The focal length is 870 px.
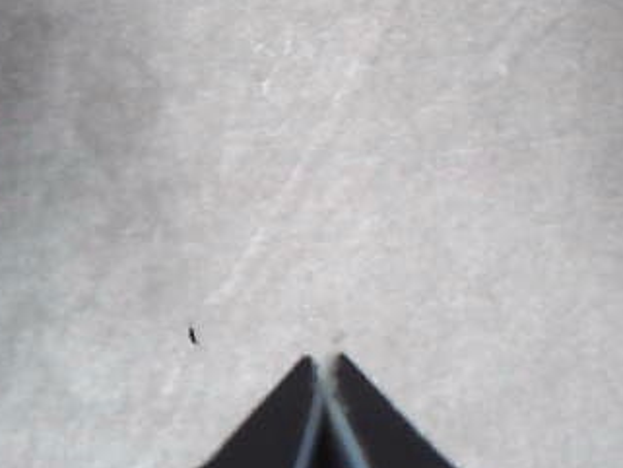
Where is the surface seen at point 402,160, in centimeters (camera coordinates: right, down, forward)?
(3.0, -2.4, 28.6)

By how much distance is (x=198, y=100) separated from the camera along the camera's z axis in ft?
1.002

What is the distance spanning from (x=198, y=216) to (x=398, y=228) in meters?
0.070

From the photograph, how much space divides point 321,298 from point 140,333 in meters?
0.065

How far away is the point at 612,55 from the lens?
10.69 inches

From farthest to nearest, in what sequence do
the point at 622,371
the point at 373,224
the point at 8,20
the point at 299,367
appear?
1. the point at 8,20
2. the point at 373,224
3. the point at 622,371
4. the point at 299,367

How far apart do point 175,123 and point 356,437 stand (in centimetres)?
22.0

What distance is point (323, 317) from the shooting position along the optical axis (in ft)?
0.945

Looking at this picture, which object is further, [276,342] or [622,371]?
[276,342]

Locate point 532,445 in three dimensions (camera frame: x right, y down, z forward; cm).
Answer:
(6.8, 6.5, 26.9)

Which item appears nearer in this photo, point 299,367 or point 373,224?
point 299,367

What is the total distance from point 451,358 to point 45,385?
0.142 metres

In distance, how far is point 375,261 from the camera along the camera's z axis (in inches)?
11.23

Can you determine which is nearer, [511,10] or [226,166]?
[511,10]

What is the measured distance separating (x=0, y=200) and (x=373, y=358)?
0.148 meters

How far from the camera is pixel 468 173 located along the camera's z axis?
0.280 meters

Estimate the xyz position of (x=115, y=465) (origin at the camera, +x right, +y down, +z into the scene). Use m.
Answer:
(-0.066, 0.078, 0.302)

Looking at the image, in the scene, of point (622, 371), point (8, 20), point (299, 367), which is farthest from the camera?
point (8, 20)

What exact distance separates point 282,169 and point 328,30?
0.050 metres

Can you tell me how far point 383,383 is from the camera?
0.923ft

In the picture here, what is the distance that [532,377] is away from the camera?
0.270 metres

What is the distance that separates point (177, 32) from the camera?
0.309m

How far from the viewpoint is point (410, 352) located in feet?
0.919
